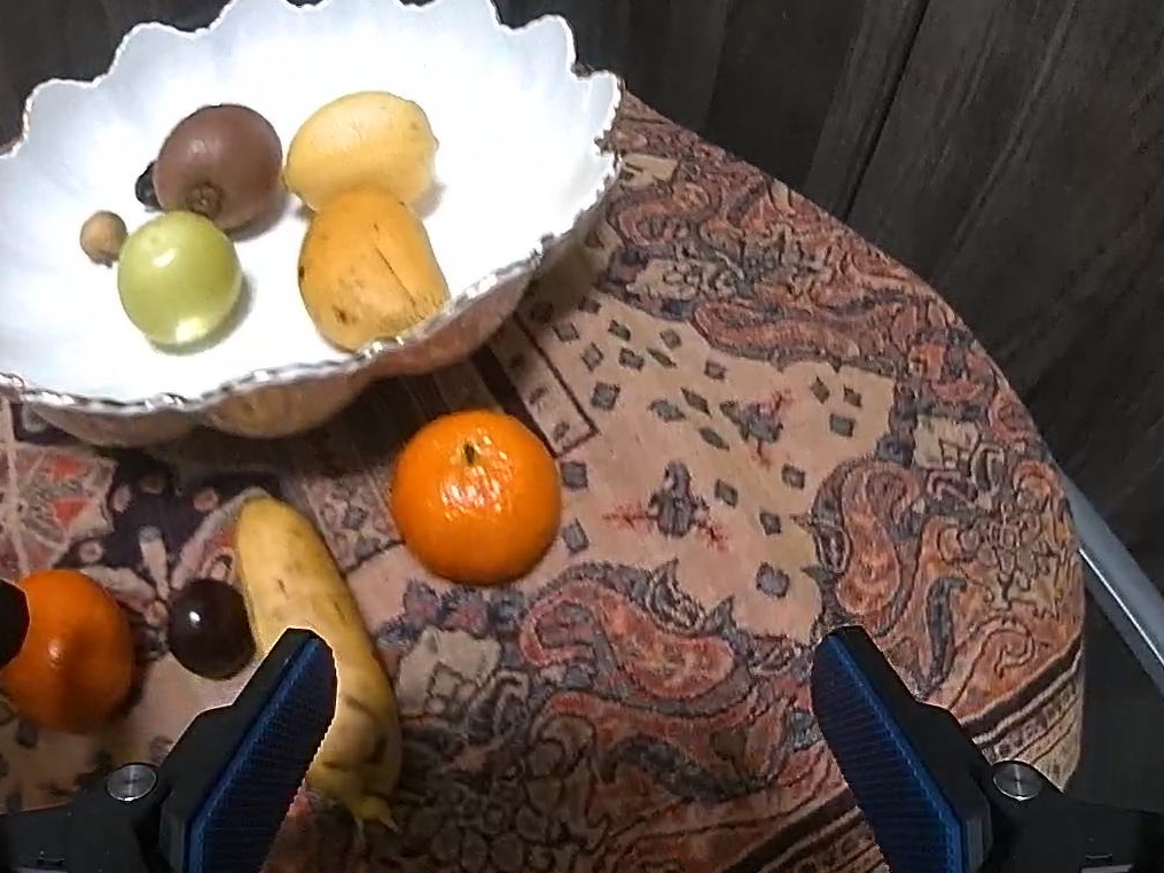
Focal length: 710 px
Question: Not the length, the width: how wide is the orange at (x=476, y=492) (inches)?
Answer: 1.8 inches

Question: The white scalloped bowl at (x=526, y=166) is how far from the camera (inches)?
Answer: 10.9 inches

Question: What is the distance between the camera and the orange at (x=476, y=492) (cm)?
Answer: 18.1 centimeters

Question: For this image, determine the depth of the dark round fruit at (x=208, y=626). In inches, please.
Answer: 6.6 inches

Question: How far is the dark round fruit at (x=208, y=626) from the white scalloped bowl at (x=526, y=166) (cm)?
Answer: 21.1 centimeters

